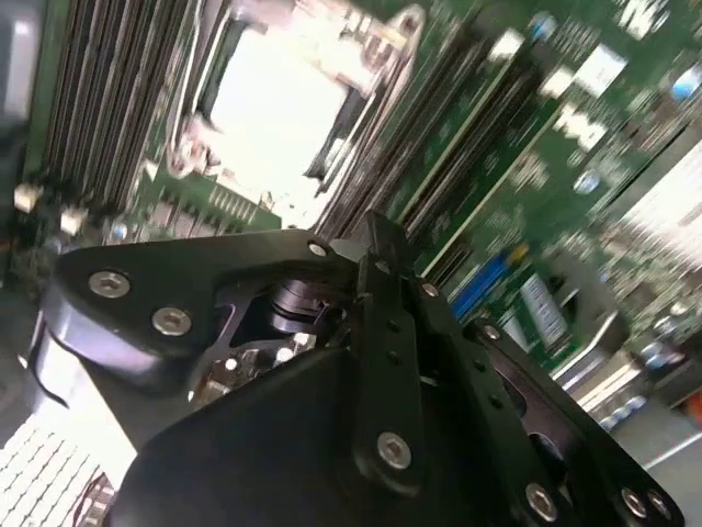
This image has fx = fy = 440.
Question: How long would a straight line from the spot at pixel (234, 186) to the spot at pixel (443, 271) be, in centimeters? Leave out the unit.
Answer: 10.0

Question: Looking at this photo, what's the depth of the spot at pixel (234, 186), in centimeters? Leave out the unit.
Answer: 18.5

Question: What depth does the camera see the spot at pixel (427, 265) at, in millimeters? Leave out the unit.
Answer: 196

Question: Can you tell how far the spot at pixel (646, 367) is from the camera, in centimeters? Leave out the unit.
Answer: 21.2

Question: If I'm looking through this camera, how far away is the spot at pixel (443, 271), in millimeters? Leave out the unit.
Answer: 200

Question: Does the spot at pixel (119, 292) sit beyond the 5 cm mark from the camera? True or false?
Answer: true

